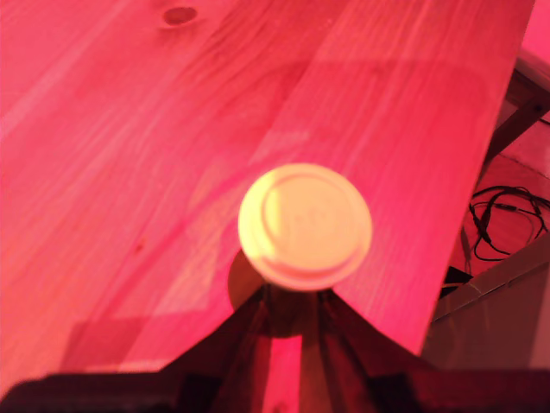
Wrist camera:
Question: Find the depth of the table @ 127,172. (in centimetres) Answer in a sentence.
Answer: That's 15 cm.

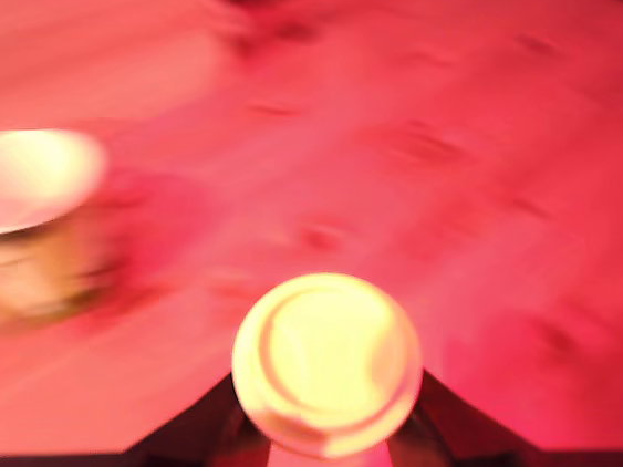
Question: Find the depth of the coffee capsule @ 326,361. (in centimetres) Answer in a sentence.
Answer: That's 9 cm.

